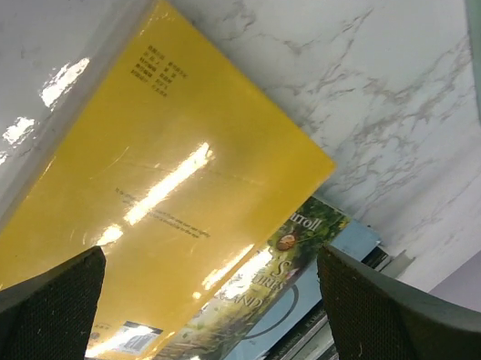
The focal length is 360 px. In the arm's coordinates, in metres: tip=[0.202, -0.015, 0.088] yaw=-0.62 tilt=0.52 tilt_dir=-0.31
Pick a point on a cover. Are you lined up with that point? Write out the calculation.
Cover: pixel (179, 167)
Spot straight below the gripper: (155, 175)
Gap right in the picture ≈ 0.014 m
Gap up in the picture ≈ 0.001 m
Picture right, in the arm's axes = (cos(yaw), sin(yaw)) = (cos(-0.62), sin(-0.62)) = (0.814, -0.581)
Picture up, in the arm's axes = (-sin(yaw), cos(yaw)) = (0.581, 0.814)
Move = gap right × picture right + gap up × picture up = 0.014 × (0.814, -0.581) + 0.001 × (0.581, 0.814) = (0.012, -0.007) m
Target = tip + move = (0.202, -0.015) + (0.012, -0.007) = (0.214, -0.022) m
Length of the move = √(0.012² + (-0.007)²) = 0.014 m
Lined up (within 0.02 m)? 0.014 < 0.02, so yes
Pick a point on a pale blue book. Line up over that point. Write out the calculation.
Pale blue book: pixel (357, 240)
Spot straight below the gripper: (155, 175)
Gap right in the picture ≈ 0.179 m
Gap up in the picture ≈ -0.130 m
Picture right, in the arm's axes = (cos(yaw), sin(yaw)) = (cos(-0.62), sin(-0.62)) = (0.814, -0.581)
Picture up, in the arm's axes = (-sin(yaw), cos(yaw)) = (0.581, 0.814)
Move = gap right × picture right + gap up × picture up = 0.179 × (0.814, -0.581) + (-0.130) × (0.581, 0.814) = (0.070, -0.210) m
Target = tip + move = (0.202, -0.015) + (0.070, -0.210) = (0.272, -0.225) m
Length of the move = √(0.070² + (-0.210)²) = 0.221 m
Lined up before moving (within 0.02 m)? 0.221 ≥ 0.02, so no
